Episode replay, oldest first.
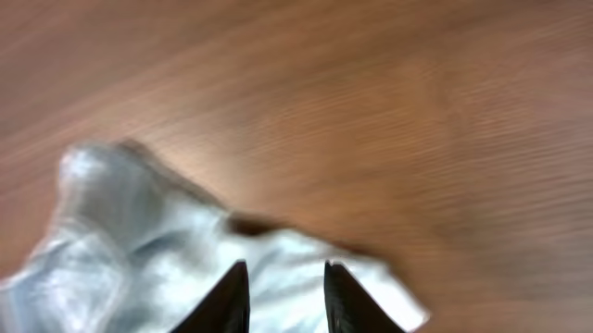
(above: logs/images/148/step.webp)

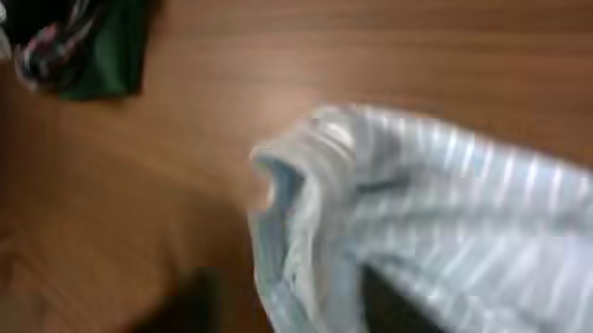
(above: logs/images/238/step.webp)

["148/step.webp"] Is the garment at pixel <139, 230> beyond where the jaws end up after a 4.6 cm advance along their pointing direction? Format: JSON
{"estimate": true}

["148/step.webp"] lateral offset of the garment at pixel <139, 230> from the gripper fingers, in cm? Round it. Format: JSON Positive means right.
{"right_cm": -10}

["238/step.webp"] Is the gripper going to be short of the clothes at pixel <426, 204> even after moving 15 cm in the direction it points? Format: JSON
{"estimate": false}

